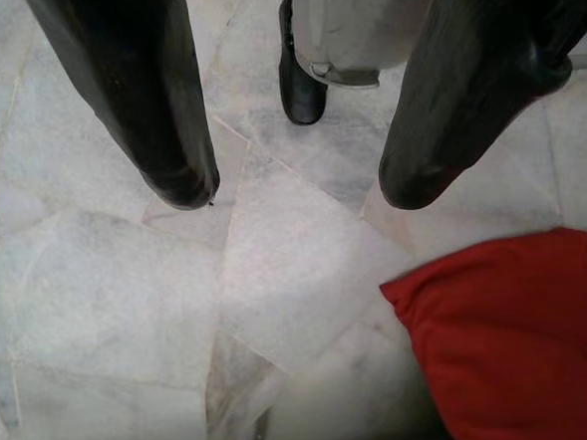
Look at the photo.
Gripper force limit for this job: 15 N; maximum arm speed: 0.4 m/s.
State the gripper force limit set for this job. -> The gripper force limit is 15 N.
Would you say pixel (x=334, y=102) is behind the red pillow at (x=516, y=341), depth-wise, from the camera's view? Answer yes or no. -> Yes.
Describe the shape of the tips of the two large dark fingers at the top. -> The tips are blunt and rounded.
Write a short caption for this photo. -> Gripper above a pale tiled floor
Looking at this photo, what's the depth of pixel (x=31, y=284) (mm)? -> 652
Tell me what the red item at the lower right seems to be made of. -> It seems to be made of fabric.
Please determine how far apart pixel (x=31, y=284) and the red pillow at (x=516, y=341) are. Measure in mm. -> 742
